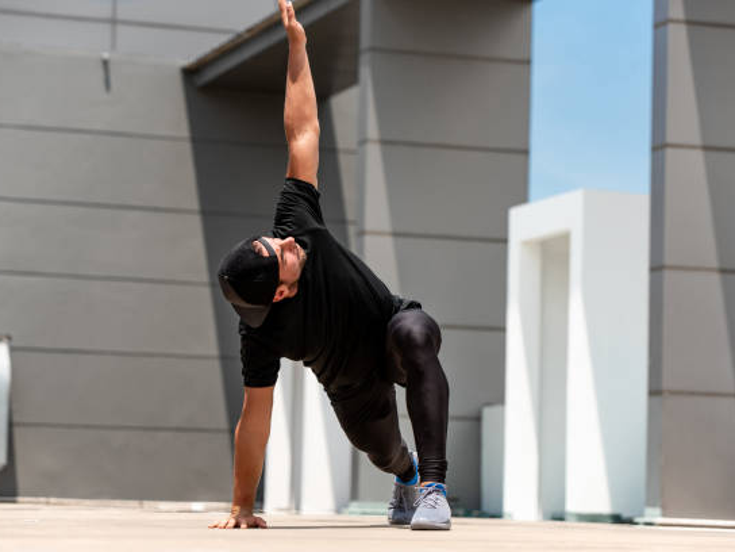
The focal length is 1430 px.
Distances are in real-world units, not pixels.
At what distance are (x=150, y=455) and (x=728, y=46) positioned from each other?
8.43 metres

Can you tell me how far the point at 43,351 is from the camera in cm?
1517

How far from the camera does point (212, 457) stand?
15.6m

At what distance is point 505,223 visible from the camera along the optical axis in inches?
483

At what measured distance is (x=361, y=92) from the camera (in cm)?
1178

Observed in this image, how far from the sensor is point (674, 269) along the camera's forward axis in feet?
29.6

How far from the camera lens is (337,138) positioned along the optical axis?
16093 millimetres

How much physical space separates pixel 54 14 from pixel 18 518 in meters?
10.9

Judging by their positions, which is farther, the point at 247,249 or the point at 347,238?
the point at 347,238

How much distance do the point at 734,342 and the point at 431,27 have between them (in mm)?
4161

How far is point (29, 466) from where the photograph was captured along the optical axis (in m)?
15.0

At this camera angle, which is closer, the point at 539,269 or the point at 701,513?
the point at 701,513

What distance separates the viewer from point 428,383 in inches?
189

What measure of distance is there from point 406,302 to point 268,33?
8.89 metres

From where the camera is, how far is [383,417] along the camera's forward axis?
5246mm

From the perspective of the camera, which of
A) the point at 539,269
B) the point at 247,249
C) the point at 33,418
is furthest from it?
the point at 33,418

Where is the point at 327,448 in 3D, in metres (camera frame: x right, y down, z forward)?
(-0.34, 1.47, 12.20)

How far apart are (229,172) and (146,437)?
3050 millimetres

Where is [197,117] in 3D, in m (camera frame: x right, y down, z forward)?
(-1.88, -1.76, 15.78)

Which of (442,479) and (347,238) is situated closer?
(442,479)

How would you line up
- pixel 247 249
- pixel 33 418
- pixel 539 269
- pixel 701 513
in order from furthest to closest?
pixel 33 418
pixel 539 269
pixel 701 513
pixel 247 249

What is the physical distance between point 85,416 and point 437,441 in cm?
1099

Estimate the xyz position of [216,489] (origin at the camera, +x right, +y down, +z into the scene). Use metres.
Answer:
(-1.64, 2.32, 15.53)
